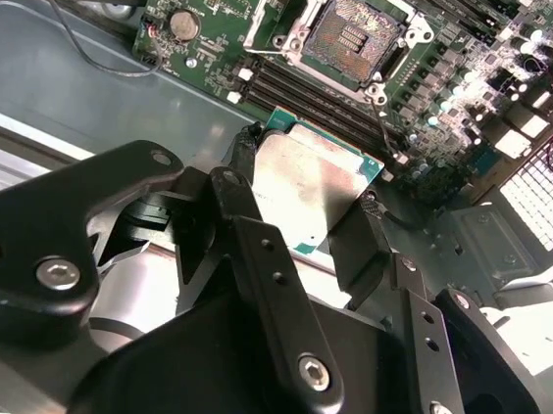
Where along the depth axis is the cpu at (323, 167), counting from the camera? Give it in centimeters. approximately 15.5 cm
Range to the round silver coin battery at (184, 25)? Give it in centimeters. approximately 27.9 cm
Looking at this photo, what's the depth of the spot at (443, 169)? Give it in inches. approximately 13.7 in
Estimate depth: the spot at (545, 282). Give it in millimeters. approximately 241 mm
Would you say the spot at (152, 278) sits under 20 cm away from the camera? no
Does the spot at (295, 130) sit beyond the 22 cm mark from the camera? no
